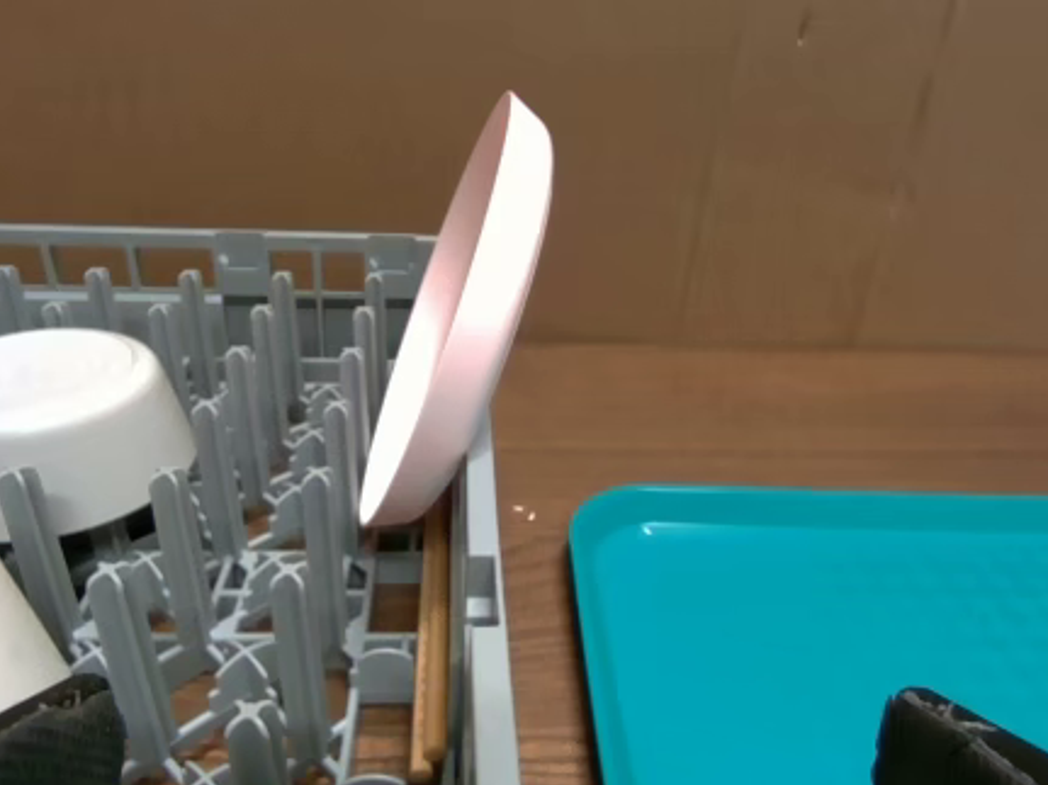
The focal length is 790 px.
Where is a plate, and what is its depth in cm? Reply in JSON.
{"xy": [463, 307], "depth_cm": 24.8}
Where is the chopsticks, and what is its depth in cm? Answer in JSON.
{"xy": [429, 657], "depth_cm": 27.2}
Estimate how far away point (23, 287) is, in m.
0.475
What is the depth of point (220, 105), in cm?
52.0
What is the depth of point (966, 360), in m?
0.624
